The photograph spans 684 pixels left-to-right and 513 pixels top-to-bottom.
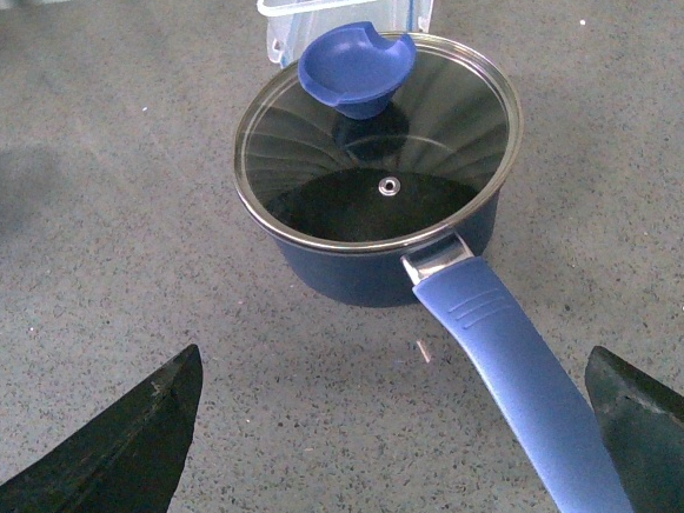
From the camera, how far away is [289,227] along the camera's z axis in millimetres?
254

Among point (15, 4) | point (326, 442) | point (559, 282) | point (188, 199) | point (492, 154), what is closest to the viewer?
point (492, 154)

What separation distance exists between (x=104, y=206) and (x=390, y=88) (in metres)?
0.31

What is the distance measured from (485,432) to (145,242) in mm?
297

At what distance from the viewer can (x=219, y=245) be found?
0.37 meters

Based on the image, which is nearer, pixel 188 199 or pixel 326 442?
pixel 326 442

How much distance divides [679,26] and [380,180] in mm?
350

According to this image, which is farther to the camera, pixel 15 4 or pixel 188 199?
pixel 15 4

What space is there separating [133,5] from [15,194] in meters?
0.32

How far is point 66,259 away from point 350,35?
0.30 meters

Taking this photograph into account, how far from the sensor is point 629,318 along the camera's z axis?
0.28 metres

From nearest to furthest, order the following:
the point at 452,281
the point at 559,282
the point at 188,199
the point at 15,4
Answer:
1. the point at 452,281
2. the point at 559,282
3. the point at 188,199
4. the point at 15,4

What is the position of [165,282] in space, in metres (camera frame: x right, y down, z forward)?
(-0.137, 0.021, 0.365)

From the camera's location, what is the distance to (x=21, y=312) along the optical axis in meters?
0.38

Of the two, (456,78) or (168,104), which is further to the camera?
(168,104)

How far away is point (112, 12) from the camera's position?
611 millimetres

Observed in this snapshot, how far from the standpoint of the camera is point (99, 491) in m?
0.07

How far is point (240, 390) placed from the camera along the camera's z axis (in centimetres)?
30.8

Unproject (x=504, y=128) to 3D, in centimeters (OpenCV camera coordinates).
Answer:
(9.0, -7.1, 25.8)

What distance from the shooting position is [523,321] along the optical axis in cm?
19.9

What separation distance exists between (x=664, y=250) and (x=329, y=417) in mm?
241

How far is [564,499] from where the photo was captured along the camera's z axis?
163 mm

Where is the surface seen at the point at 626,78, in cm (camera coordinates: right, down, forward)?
(23.6, -14.8, 38.3)
